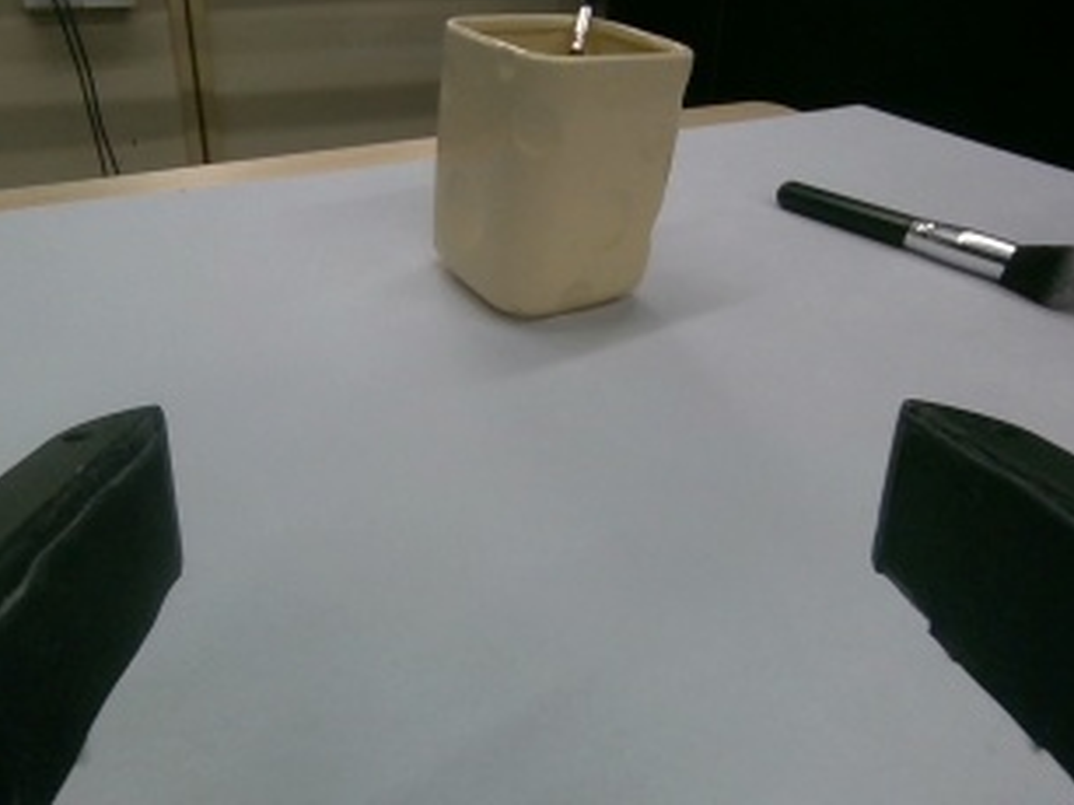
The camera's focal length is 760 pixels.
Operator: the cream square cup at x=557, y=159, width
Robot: 3.8in
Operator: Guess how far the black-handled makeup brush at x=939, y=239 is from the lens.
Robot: 16.0in
